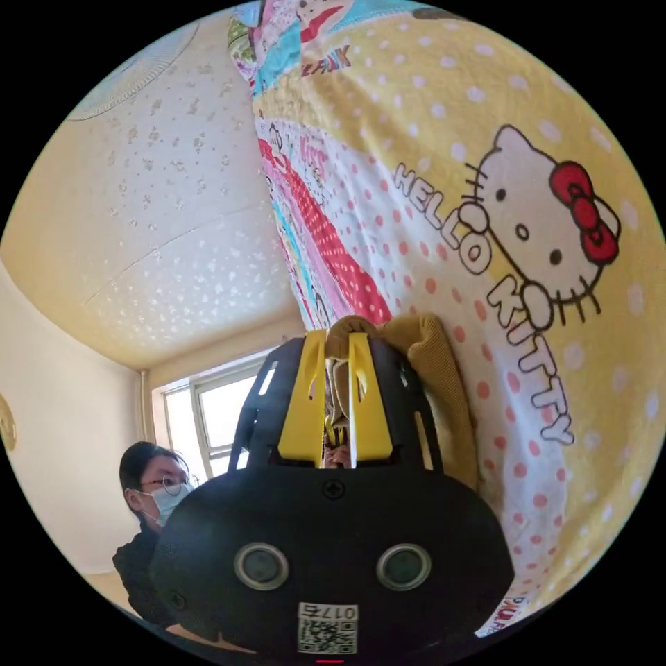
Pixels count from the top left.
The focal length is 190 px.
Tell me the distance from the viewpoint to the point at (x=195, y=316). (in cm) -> 150.1 centimeters
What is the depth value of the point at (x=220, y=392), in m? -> 1.967 meters
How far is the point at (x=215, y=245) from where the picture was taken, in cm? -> 104.7 centimeters
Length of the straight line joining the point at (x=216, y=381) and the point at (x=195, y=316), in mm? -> 865 millimeters
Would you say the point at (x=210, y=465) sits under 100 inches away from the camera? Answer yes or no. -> yes
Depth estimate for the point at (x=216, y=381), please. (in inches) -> 78.7 inches
